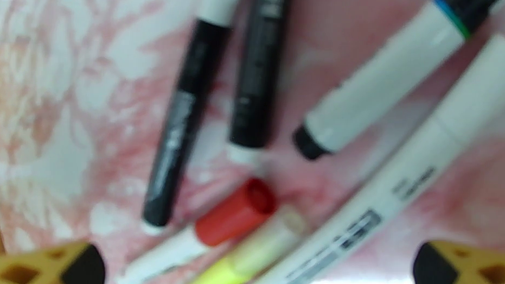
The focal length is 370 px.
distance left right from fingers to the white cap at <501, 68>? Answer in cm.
6.3 centimetres to the right
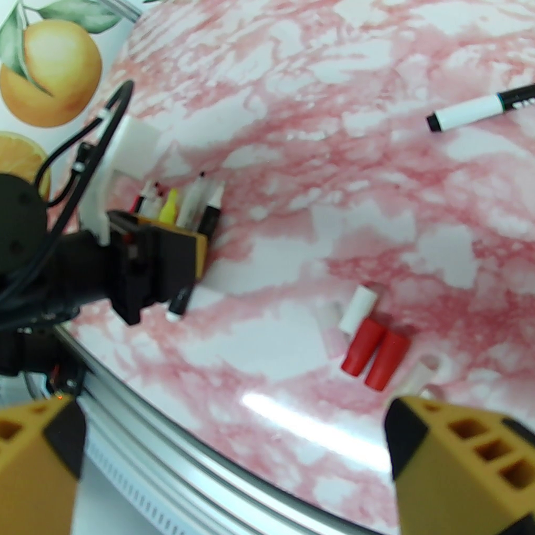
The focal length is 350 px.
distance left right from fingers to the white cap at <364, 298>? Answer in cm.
8.1 centimetres to the right
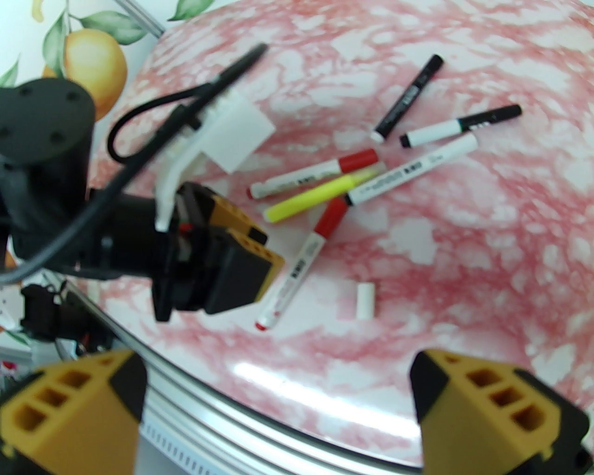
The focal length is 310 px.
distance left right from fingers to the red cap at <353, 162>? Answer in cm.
7.0 centimetres to the right
